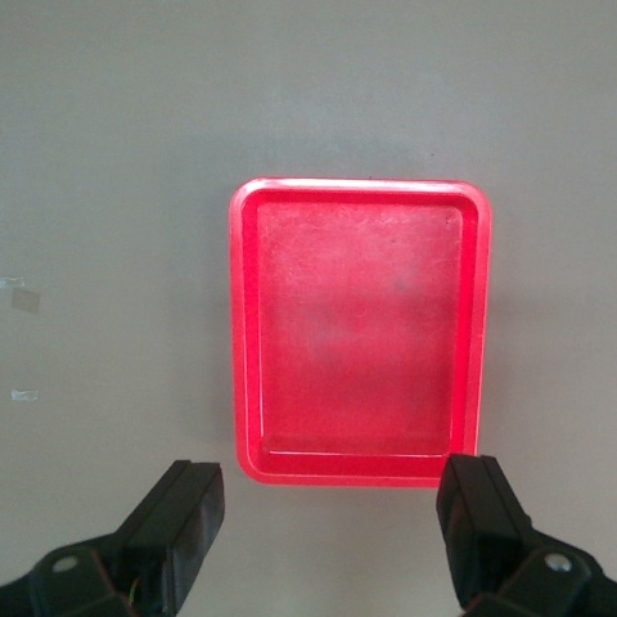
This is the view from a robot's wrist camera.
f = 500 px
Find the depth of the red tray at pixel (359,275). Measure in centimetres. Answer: 53.9 centimetres
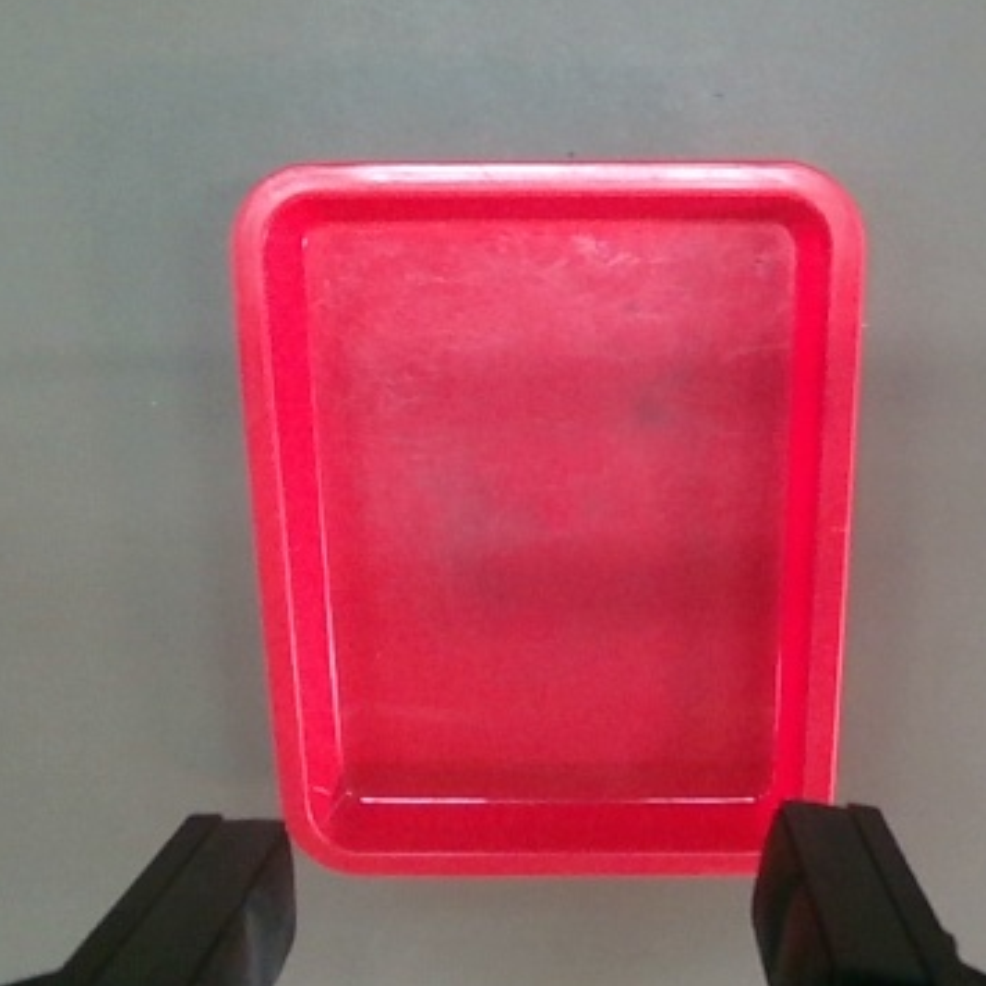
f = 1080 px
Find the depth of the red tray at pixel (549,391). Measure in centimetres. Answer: 49.0 centimetres
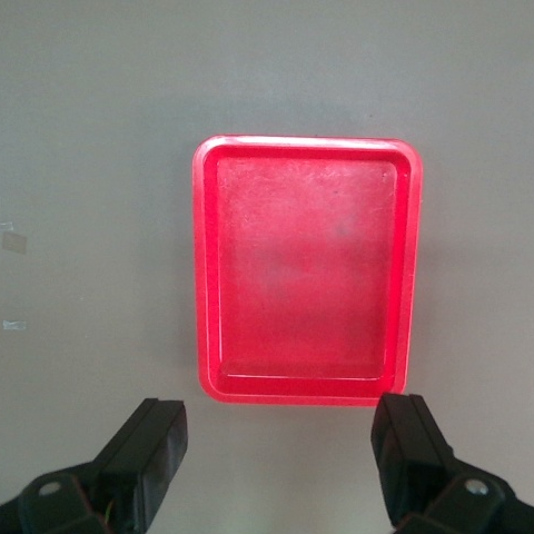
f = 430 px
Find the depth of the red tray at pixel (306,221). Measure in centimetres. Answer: 53.3 centimetres
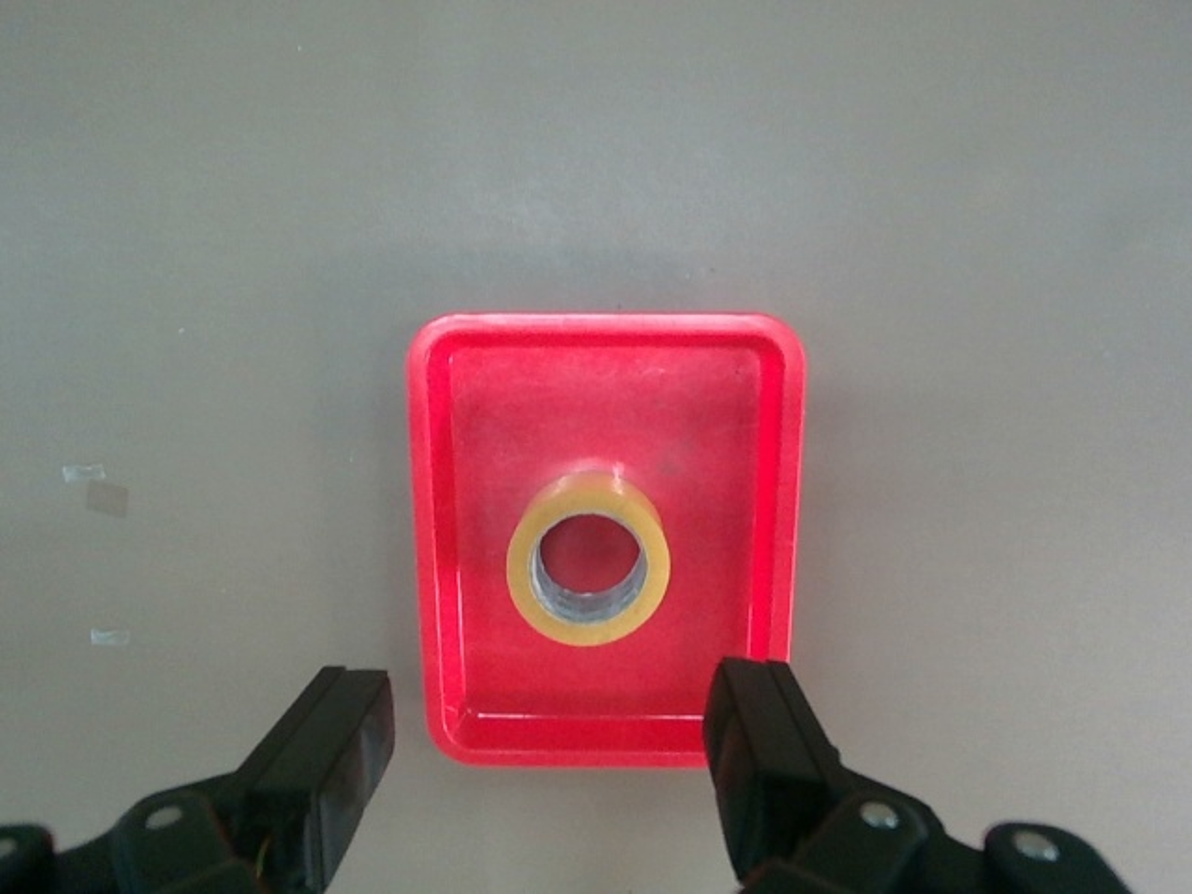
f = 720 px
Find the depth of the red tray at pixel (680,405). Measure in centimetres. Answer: 51.1 centimetres
